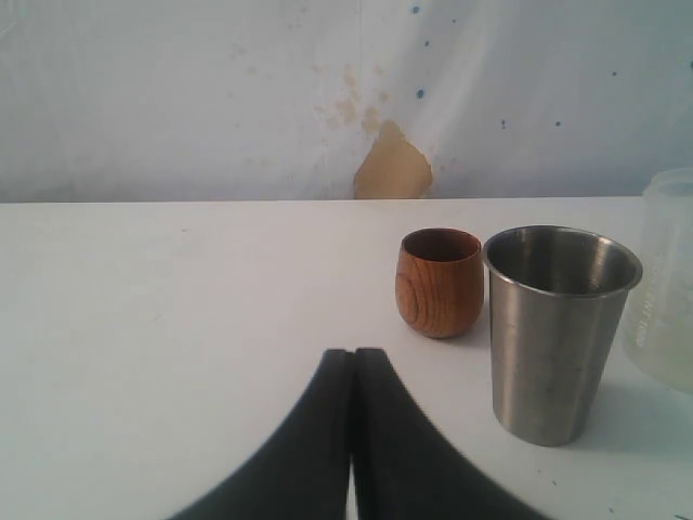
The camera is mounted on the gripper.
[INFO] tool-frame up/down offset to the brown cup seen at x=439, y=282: 10.3 cm down
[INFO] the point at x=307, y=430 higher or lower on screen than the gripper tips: Lower
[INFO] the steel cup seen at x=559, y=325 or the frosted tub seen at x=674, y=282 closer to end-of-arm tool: The steel cup
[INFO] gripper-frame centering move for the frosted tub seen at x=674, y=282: 22.0 cm right; 8.4 cm down
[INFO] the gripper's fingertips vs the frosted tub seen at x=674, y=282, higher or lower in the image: Lower
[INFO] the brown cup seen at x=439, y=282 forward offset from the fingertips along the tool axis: 26.7 cm
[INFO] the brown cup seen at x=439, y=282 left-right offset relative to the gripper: 7.0 cm right
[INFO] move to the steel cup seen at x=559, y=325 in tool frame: 11.6 cm right; 7.7 cm down; 15.7 cm forward
